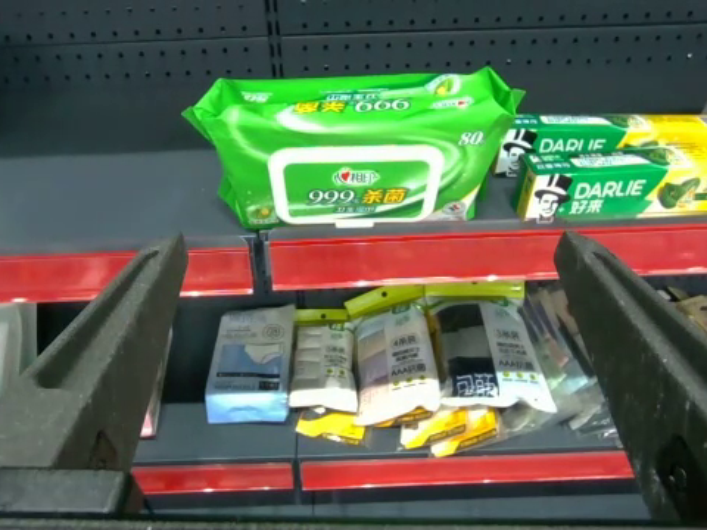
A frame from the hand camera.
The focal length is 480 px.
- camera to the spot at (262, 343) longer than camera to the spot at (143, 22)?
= yep
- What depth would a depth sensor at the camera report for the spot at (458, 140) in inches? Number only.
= 12.3
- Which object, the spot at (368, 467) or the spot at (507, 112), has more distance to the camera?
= spot at (368, 467)
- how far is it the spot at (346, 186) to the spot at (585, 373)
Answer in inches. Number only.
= 23.4
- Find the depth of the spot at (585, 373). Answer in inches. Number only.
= 29.6
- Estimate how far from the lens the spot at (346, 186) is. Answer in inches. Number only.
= 12.9
